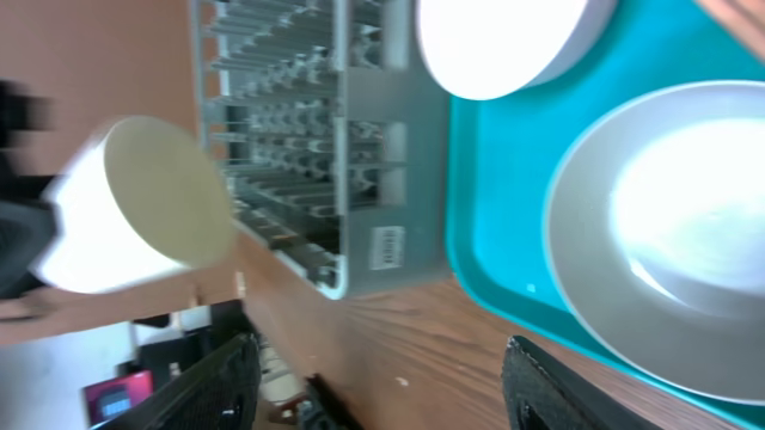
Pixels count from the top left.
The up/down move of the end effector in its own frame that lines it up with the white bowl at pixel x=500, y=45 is 2.6 in up.
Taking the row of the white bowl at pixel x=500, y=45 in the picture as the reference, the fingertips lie below it.
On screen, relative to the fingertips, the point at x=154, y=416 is lower.
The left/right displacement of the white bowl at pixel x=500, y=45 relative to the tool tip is 2.7 in right.
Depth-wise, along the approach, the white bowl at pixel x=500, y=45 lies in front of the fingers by 6.8 in.
